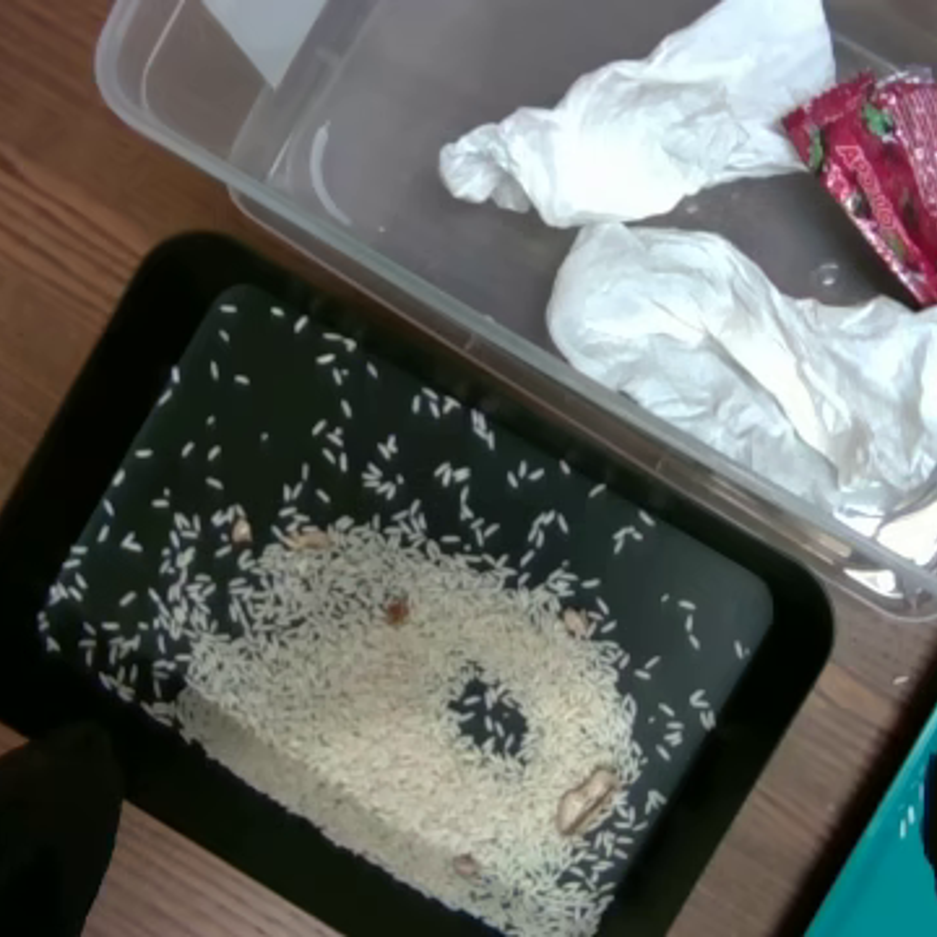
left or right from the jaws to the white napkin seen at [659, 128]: right
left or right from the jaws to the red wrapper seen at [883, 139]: right
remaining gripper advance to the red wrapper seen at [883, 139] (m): 0.231
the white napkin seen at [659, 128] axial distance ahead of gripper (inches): 9.5
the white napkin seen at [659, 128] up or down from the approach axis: up
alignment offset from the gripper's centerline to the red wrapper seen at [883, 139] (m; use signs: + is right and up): [0.119, 0.047]
